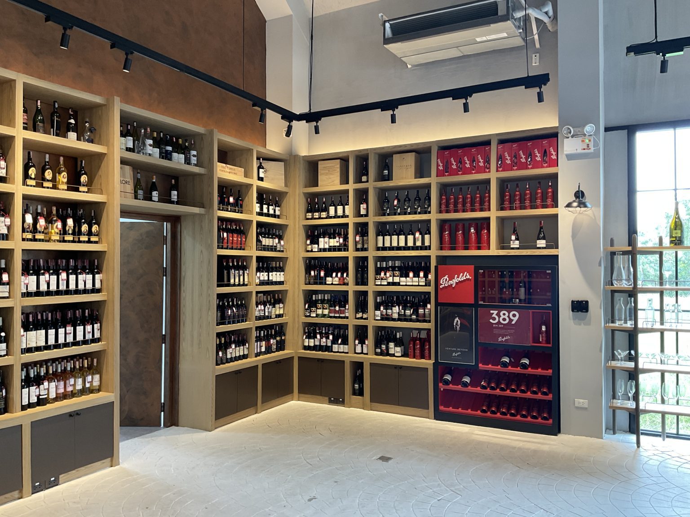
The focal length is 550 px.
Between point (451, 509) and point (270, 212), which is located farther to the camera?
point (270, 212)

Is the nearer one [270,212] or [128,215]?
[128,215]

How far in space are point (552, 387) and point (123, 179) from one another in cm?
476

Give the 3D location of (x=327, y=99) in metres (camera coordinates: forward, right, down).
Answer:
(7.65, -0.24, -2.22)

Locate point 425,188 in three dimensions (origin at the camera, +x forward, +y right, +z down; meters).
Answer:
(6.83, 1.01, -0.88)

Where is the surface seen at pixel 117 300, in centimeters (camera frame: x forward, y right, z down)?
(479, -200, 37)

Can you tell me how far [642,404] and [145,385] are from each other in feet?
16.9

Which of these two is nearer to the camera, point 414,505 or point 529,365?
point 414,505

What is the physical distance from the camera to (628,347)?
19.5 feet

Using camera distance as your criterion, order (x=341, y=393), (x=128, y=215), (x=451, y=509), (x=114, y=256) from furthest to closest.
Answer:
(x=341, y=393), (x=128, y=215), (x=114, y=256), (x=451, y=509)

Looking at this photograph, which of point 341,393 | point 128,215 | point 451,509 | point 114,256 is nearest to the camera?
point 451,509

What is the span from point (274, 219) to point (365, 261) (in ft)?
4.20

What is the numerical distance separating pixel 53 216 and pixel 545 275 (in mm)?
4761

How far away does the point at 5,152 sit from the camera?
13.7ft

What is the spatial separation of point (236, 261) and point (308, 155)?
179 cm

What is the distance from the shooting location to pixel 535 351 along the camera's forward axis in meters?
6.07

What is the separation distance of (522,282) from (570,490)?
230 centimetres

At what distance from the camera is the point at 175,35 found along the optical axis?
6.09 metres

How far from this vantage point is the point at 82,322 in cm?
466

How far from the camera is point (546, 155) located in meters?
5.93

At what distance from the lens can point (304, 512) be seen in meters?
3.86

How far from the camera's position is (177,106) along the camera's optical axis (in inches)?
240

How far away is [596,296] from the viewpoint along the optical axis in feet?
18.4
